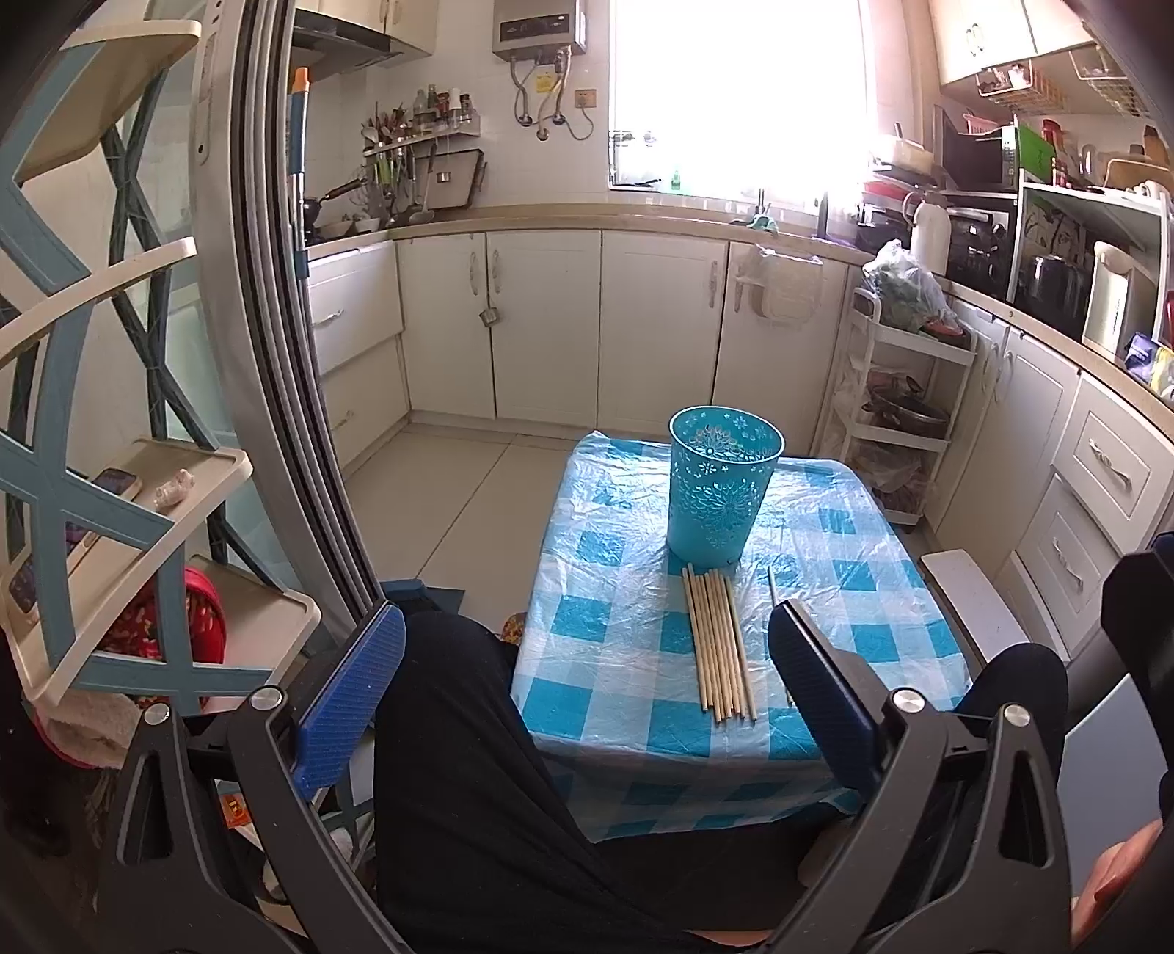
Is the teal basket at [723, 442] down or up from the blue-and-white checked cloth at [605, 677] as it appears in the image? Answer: up
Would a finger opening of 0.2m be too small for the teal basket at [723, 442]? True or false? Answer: false
